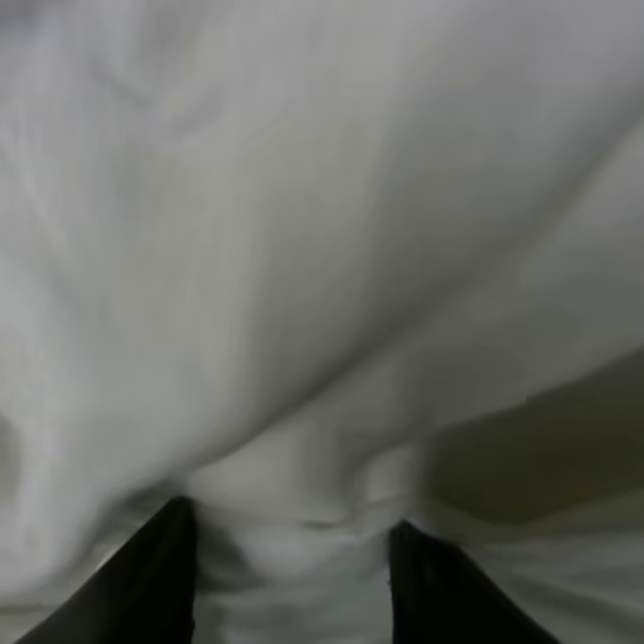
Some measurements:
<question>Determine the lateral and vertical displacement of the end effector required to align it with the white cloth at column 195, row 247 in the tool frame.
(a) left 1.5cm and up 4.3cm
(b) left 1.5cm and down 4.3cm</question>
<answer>a</answer>
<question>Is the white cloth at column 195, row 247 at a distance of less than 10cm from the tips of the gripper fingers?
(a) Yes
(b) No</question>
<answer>a</answer>
